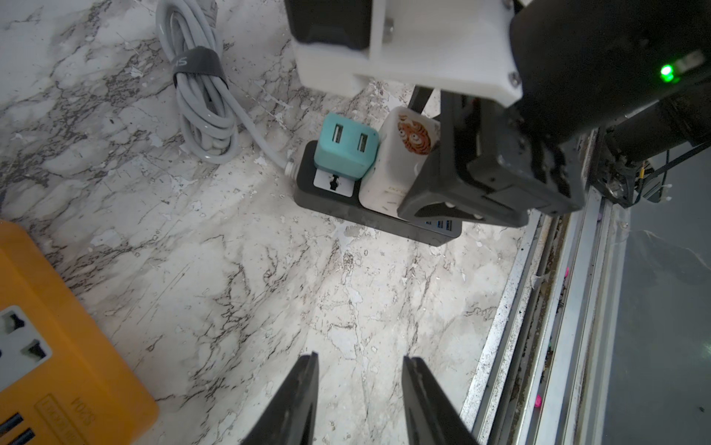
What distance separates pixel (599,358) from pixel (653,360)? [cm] 8.5 centimeters
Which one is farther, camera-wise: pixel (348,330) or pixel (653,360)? Pixel (653,360)
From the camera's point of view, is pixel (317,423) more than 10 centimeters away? Yes
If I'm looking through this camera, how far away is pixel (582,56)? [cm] 7.4 centimeters
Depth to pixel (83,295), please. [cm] 16.9 centimeters
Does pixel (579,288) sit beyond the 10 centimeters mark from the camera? Yes
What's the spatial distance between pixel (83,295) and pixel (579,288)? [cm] 46.7 centimeters
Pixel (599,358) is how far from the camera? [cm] 27.0 centimeters
